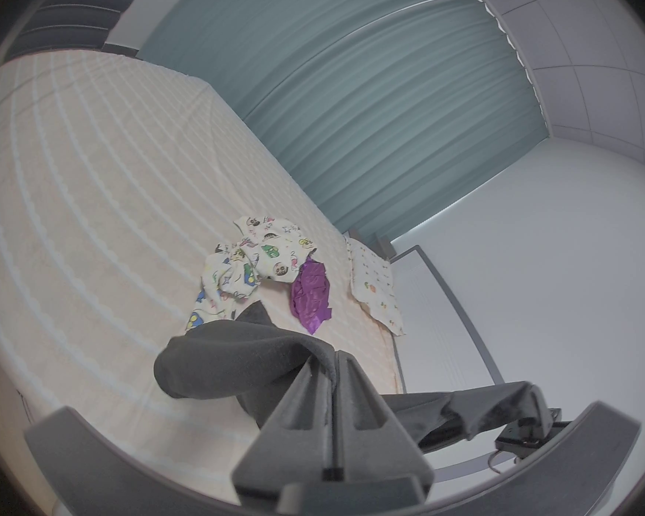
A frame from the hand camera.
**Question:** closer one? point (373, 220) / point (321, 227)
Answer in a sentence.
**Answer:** Point (321, 227) is closer to the camera.

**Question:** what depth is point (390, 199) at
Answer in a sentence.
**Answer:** I'd say 5 feet.

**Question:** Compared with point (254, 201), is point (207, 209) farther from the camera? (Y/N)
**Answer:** N

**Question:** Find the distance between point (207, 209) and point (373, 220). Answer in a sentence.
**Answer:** I'd say 5 feet.

